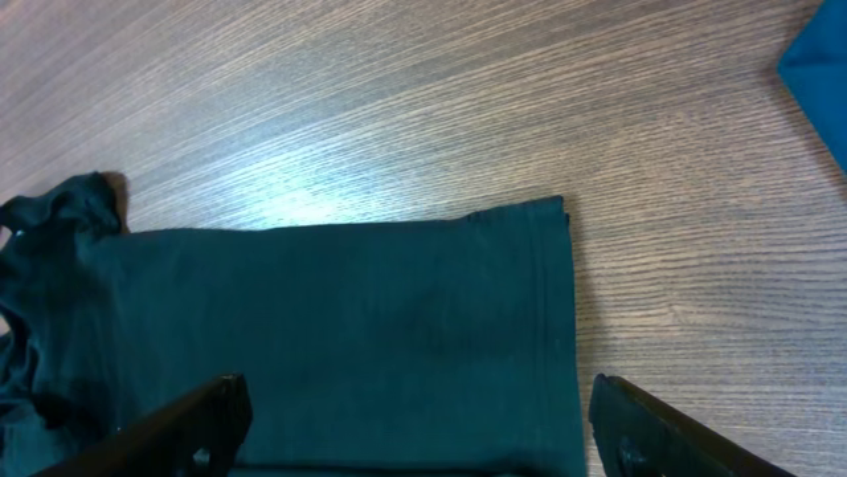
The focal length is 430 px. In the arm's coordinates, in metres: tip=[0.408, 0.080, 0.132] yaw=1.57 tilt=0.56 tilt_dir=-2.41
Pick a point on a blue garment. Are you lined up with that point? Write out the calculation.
Blue garment: at (813, 65)
Where the gripper would land: (525, 300)
Offset right in the picture: about 0.112 m
Offset up in the picture: about 0.101 m
Picture right, in the arm's axes = (cos(yaw), sin(yaw)) = (cos(1.57), sin(1.57)) = (0.001, 1.000)
Picture up, in the arm's axes = (-sin(yaw), cos(yaw)) = (-1.000, 0.001)
Move = offset right * picture right + offset up * picture up = 0.112 * (0.001, 1.000) + 0.101 * (-1.000, 0.001) = (-0.101, 0.112) m
Target = tip + move = (0.408, 0.080) + (-0.101, 0.112) = (0.307, 0.192) m
Length of the move = sqrt((-0.101)^2 + 0.112^2) = 0.151 m
Lined up (within 0.02 m)? 0.151 >= 0.02, so no
